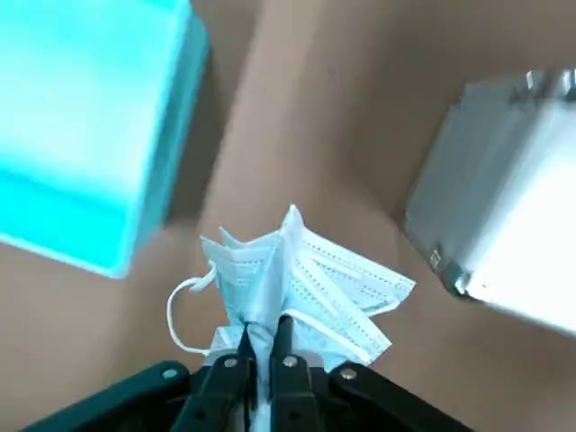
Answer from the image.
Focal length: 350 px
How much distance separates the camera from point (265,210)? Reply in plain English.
Looking through the camera, point (265,210) is about 0.386 m away.
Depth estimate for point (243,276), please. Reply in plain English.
From the viewpoint of this photo, point (243,276) is 0.157 m away.
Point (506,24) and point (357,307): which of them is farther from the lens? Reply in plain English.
Of point (506,24) and point (357,307), the more remote from the camera is point (506,24).
